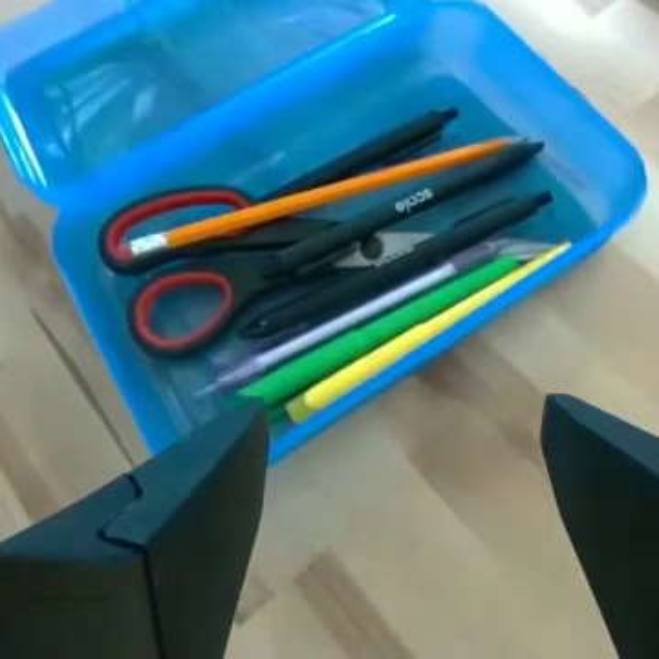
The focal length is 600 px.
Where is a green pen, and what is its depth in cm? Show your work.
Position in the image: (332, 356)
Edge pixels: (257, 398), (517, 258)
Size in pixels = √((517 - 257)² + (398 - 258)²) = 295 px
True size ≈ 12.0 cm
Distance from the camera = focal length · true size / size in pixels = 600 · 12.0 / 295 = 24.4 cm
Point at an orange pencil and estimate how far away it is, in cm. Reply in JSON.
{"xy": [229, 222], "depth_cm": 24.6}
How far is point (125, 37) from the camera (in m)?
0.332
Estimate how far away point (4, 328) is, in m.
0.266
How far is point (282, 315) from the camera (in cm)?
24.7
